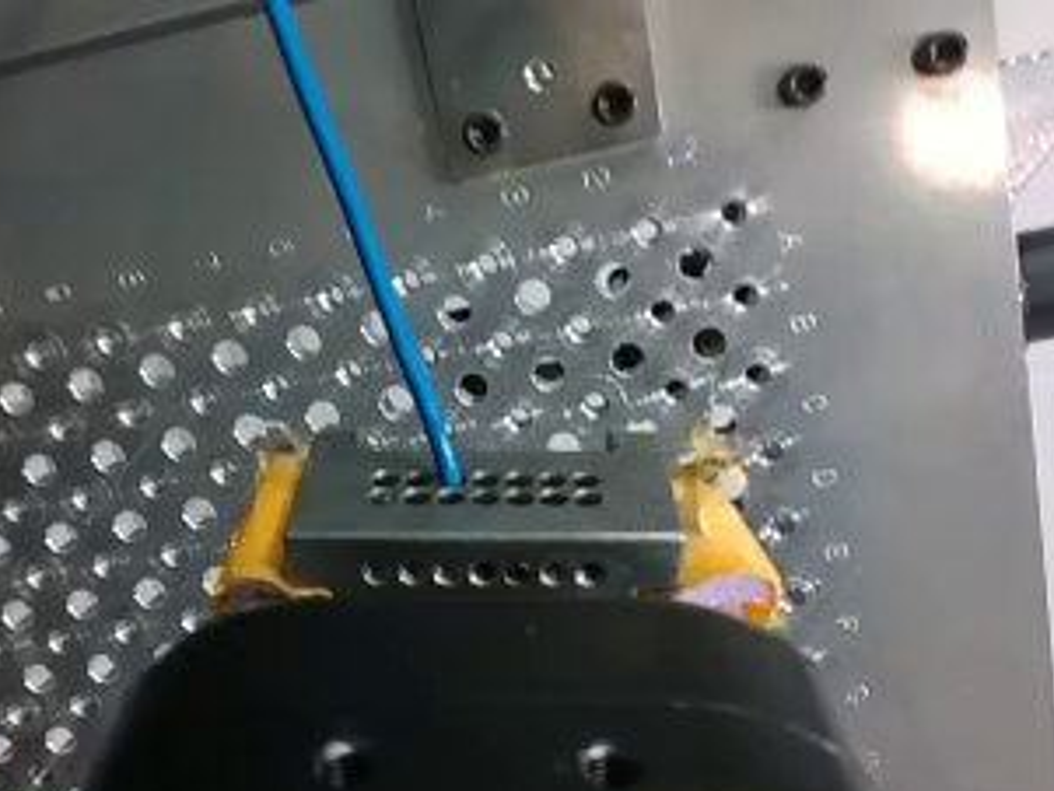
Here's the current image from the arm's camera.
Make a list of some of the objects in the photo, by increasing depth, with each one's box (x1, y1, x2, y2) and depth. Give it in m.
1. black screw: [578, 742, 641, 791]; 0.074 m
2. small metal plate: [287, 438, 683, 595]; 0.115 m
3. black screw: [910, 32, 970, 77]; 0.236 m
4. black screw: [777, 63, 826, 108]; 0.240 m
5. black screw: [592, 80, 637, 130]; 0.241 m
6. small metal plate: [417, 0, 658, 178]; 0.243 m
7. black screw: [462, 112, 508, 158]; 0.247 m

